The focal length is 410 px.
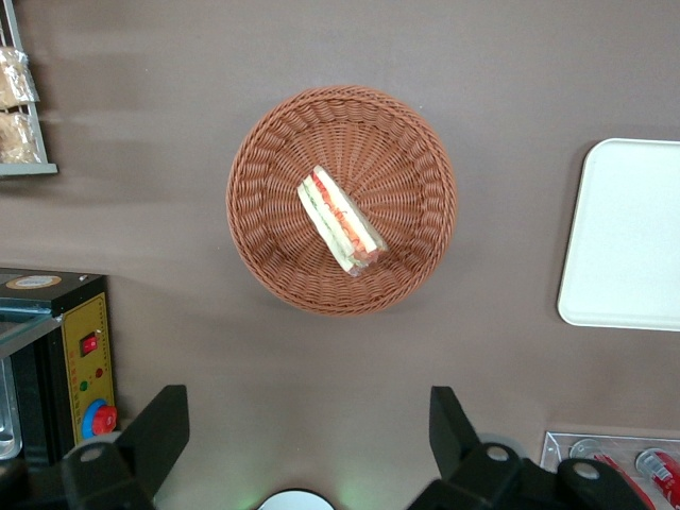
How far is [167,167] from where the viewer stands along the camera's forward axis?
0.574 metres

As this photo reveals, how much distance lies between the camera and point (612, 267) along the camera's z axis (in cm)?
58.8

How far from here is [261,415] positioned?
0.668 metres

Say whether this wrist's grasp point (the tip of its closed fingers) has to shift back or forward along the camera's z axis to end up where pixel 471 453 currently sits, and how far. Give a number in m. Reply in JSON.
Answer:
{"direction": "back", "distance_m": 0.056}

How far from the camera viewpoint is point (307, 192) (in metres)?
0.529

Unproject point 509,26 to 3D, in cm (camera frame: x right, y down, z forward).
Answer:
(21.1, -29.7, 51.9)

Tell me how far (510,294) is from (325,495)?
1.505 ft

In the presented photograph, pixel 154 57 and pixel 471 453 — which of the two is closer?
pixel 471 453

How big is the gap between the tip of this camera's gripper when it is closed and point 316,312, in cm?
40.1

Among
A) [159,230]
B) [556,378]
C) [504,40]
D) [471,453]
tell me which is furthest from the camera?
[556,378]

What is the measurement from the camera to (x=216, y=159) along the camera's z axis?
57.0 centimetres

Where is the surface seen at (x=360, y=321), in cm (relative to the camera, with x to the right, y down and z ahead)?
(2.7, 9.2, 62.2)

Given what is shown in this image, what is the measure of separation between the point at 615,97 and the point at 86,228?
75.4 cm

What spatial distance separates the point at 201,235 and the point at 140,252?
0.097m

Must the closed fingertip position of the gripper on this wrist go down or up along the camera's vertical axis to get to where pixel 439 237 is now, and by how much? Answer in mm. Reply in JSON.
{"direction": "up", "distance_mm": 82}

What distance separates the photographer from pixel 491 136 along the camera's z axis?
1.810 ft

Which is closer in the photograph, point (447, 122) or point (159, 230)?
point (447, 122)

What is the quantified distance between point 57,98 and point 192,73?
0.190 meters

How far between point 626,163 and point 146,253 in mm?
686

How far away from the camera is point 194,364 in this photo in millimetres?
649

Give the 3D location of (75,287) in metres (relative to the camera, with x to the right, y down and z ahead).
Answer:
(-0.358, 0.036, 0.549)

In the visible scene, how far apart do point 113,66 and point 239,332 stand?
406 millimetres

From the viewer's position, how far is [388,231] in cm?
57.3

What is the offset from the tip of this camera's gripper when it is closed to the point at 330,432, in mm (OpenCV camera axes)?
(-7, 229, 508)

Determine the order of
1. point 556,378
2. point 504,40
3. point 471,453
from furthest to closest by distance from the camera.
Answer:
1. point 556,378
2. point 504,40
3. point 471,453

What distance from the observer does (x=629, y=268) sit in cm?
58.8

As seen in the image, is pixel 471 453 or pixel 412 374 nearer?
pixel 471 453
